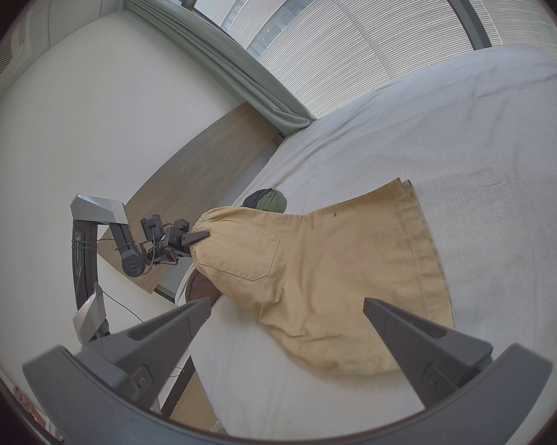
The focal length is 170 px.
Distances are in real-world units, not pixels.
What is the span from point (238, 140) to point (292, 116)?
447 millimetres

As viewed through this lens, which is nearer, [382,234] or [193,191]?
[382,234]

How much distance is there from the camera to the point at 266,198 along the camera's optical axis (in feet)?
1.828

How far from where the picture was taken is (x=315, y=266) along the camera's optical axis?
0.889ft

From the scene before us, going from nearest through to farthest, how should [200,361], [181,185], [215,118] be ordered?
[200,361]
[181,185]
[215,118]

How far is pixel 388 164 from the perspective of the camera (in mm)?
286

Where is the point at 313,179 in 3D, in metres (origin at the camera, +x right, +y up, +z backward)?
(0.105, 0.127, -0.478)

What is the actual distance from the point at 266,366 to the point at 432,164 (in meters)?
0.418

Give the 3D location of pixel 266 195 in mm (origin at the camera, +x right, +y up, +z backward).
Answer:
(-42, 93, -573)

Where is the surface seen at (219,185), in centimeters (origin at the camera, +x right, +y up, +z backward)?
(-38.1, 23.2, -101.6)

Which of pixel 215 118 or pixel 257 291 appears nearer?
pixel 257 291

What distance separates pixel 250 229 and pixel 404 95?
0.717 meters

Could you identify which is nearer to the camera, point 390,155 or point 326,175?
point 390,155

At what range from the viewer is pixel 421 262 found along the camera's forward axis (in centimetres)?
14.8

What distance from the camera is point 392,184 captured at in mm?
218

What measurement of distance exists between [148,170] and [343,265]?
1101 millimetres

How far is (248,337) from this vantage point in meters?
0.265

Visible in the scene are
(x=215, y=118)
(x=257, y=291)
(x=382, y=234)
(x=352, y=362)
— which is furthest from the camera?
(x=215, y=118)

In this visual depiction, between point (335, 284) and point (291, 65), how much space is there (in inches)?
52.94

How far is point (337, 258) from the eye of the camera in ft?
0.816

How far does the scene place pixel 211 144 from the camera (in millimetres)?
1004

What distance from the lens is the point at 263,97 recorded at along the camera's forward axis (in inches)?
41.41

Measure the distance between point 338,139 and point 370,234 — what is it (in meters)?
0.462
